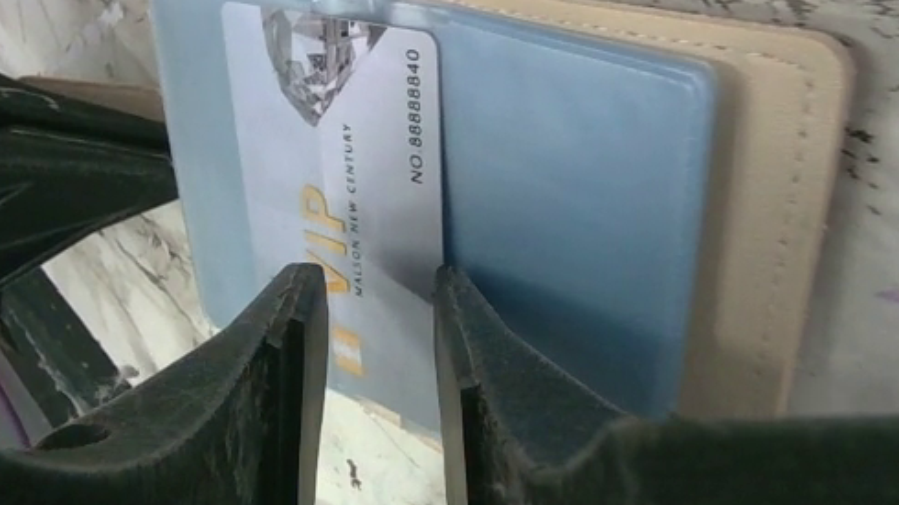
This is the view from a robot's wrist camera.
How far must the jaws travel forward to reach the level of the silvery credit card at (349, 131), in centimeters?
2.2

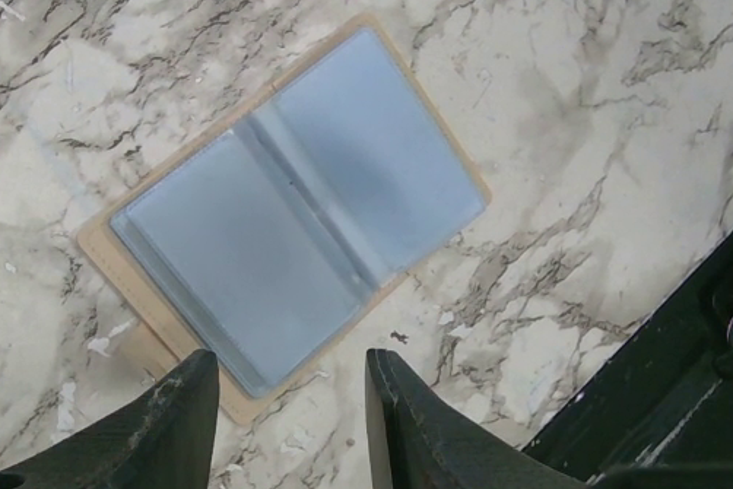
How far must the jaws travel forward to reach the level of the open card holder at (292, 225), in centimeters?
10.6

